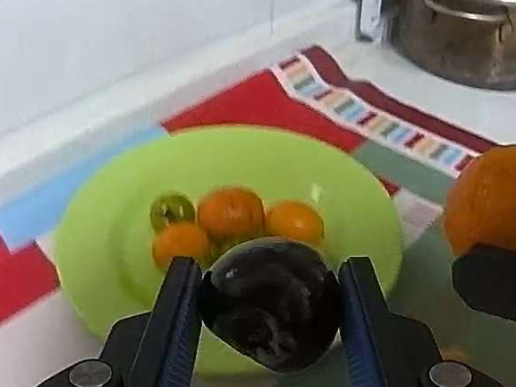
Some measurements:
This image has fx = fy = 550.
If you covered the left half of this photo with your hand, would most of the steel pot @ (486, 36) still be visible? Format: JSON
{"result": "yes"}
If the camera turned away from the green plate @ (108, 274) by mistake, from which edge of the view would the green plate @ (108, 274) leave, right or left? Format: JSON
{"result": "left"}
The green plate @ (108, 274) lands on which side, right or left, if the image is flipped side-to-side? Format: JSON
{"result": "right"}
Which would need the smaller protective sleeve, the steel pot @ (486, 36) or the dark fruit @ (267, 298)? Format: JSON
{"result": "the dark fruit"}
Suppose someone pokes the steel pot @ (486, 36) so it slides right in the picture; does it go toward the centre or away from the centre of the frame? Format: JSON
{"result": "away from the centre"}
